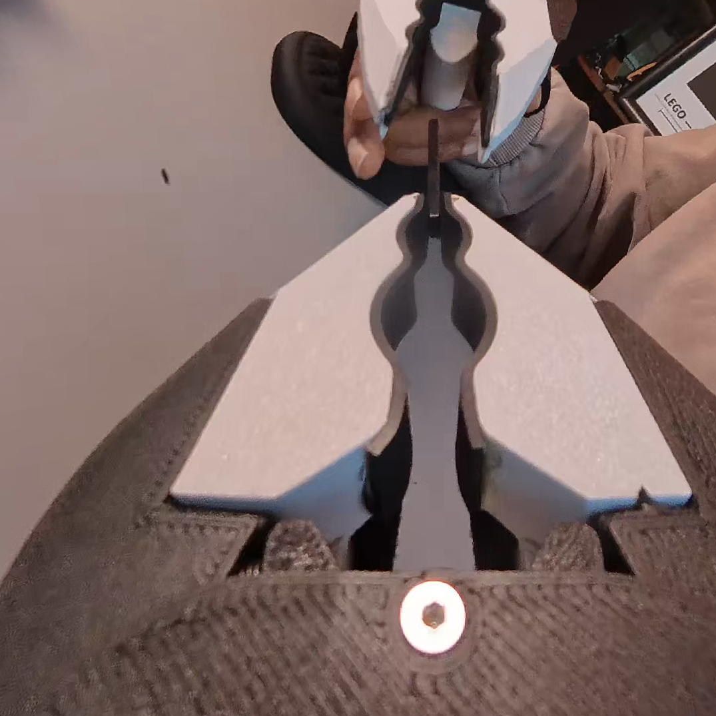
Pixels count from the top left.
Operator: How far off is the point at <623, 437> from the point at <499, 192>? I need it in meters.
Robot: 0.340 m
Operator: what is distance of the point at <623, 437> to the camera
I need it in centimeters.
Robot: 7.1 cm
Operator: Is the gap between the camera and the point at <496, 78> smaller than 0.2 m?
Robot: Yes
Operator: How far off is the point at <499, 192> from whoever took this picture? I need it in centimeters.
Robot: 37.5 cm
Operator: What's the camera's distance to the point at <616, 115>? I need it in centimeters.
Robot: 213.2 cm
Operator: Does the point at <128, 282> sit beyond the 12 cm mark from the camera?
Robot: Yes
